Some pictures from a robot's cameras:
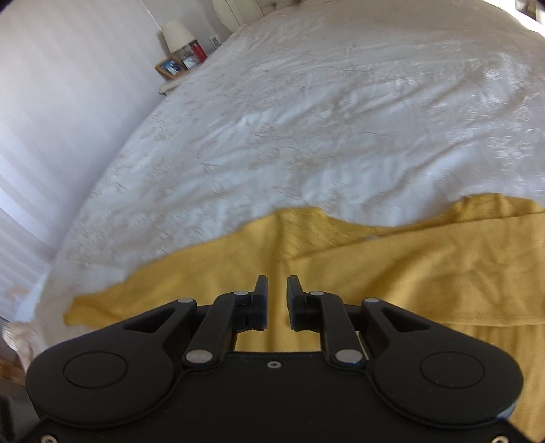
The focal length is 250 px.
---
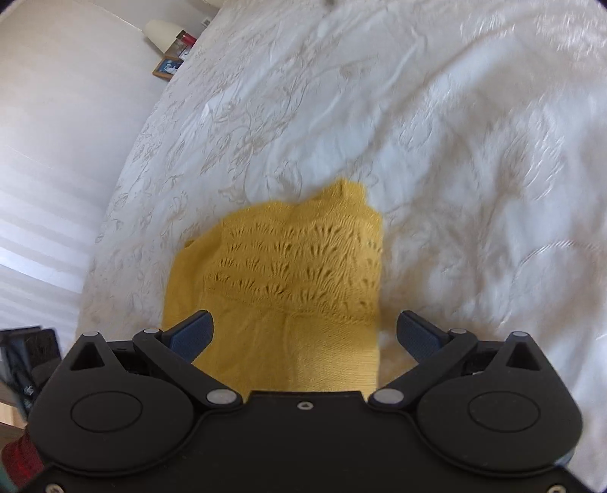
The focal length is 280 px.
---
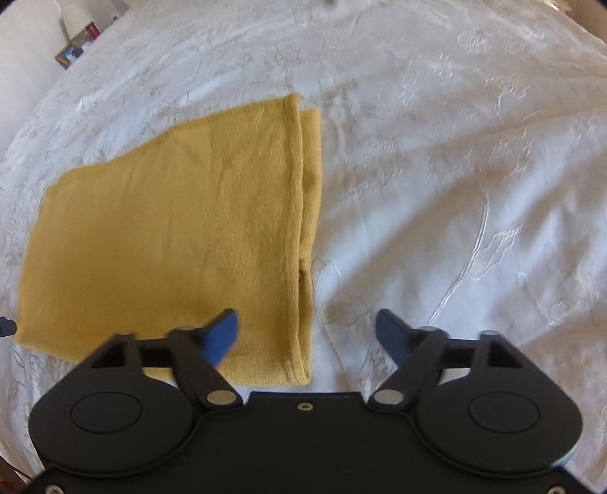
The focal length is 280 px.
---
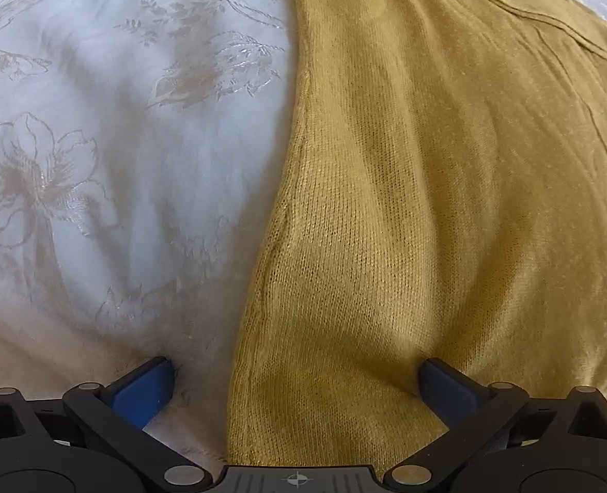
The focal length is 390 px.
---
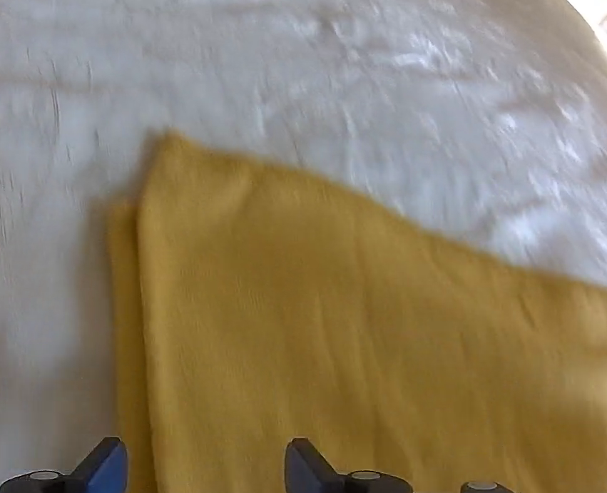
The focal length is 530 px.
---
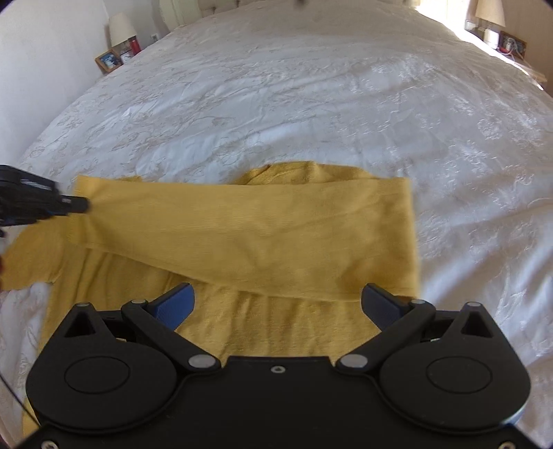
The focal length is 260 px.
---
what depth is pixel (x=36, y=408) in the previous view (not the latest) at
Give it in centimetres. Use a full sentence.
In camera coordinates, pixel (x=36, y=408) in the previous view (not the latest) has a depth of 15 cm.
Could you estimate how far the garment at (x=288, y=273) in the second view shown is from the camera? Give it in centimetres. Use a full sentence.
The distance from the camera to the garment at (x=288, y=273) in the second view shown is 14 cm.
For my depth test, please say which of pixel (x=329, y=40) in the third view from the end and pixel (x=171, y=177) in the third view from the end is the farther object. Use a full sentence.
Between pixel (x=171, y=177) in the third view from the end and pixel (x=329, y=40) in the third view from the end, the one that lies farther from the camera is pixel (x=329, y=40) in the third view from the end.
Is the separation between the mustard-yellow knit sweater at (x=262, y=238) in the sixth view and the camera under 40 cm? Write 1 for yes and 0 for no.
1
